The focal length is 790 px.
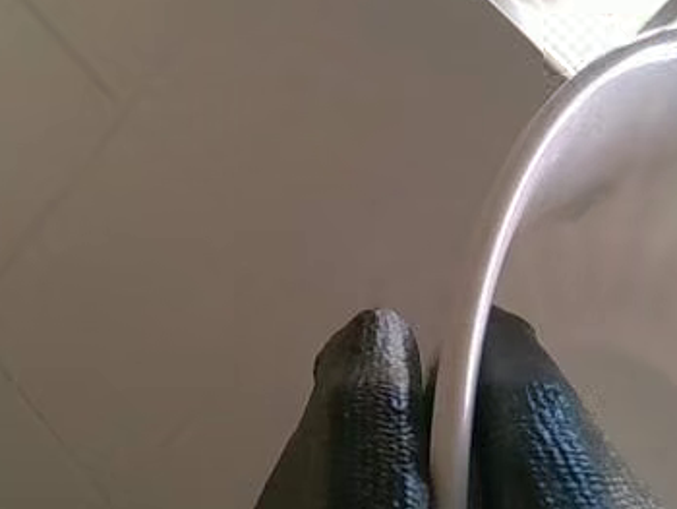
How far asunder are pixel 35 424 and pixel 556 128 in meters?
0.62

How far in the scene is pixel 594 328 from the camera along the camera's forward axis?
13.8 centimetres

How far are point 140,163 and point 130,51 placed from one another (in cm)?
7.9

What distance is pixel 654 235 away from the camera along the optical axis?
13.8 centimetres

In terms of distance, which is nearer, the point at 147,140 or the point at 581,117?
the point at 581,117

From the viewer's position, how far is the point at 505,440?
65 millimetres

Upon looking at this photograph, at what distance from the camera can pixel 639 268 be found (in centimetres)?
13.9

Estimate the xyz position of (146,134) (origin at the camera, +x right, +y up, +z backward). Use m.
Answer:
(-0.137, 0.085, -0.564)

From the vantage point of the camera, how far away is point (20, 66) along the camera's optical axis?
1.988ft

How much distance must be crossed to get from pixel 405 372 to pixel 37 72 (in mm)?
594

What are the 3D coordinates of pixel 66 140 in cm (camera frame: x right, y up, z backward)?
(-20.3, 8.5, -59.2)

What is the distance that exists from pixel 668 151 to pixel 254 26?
0.43 m

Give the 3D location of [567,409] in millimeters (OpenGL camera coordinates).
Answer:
(20, -13, -67)

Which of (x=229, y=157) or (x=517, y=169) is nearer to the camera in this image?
(x=517, y=169)

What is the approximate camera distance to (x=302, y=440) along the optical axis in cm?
6.6

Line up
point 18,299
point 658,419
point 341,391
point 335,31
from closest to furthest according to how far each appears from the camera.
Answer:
1. point 341,391
2. point 658,419
3. point 335,31
4. point 18,299

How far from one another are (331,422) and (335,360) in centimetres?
1.0

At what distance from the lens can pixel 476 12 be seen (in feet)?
1.54

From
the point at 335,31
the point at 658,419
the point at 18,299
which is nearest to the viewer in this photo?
the point at 658,419

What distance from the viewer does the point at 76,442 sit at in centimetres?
61.0

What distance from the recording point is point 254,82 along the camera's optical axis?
52.7cm

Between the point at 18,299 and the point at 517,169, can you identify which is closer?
the point at 517,169
